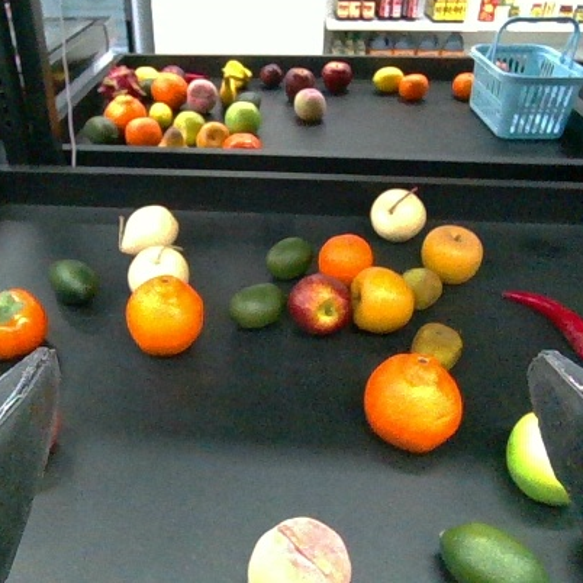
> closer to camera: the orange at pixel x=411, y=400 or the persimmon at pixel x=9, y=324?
orange
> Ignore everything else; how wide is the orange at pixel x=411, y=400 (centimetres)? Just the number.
10.0
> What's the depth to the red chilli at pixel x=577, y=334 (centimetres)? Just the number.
74.1
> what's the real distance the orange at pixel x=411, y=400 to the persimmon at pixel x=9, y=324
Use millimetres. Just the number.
474
